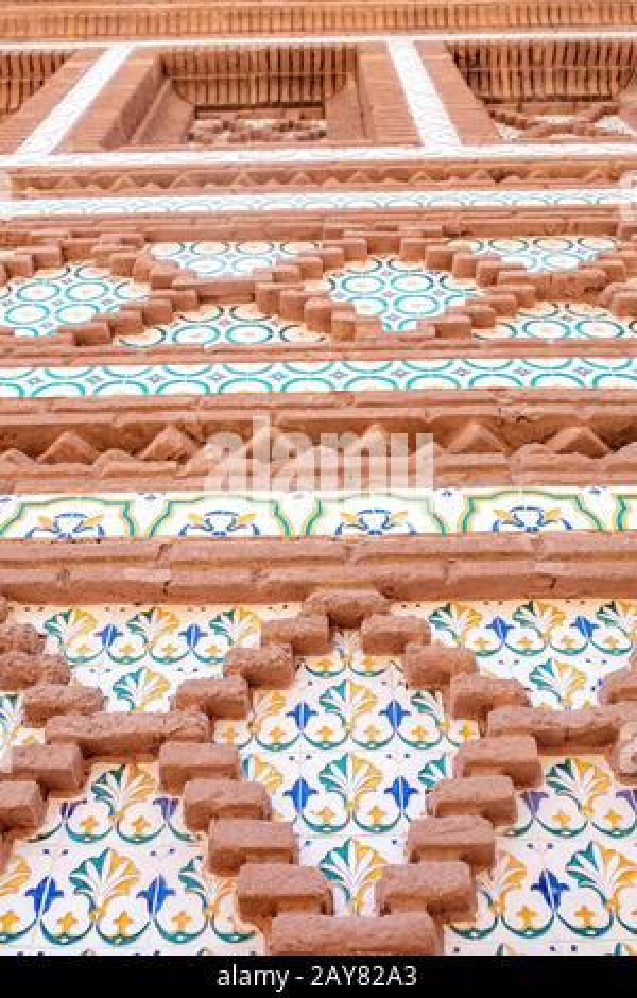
1. Tell me the distance between the camera and the protruding brick block at (353, 935). (in m)
2.64 m
2. What distance separates the spot at (419, 767) from the camera? (in m)
2.89 m
3. Based on this photo, what's the distance between the spot at (442, 557) and the protruding brick block at (353, 935)? (in m)
0.82 m
4. distance camera the spot at (436, 480)
(in m)
3.35 m
5. Range to the spot at (442, 557)? (in m)
3.16 m
6. i need the depth for the spot at (328, 542)
(in m)
3.19 m
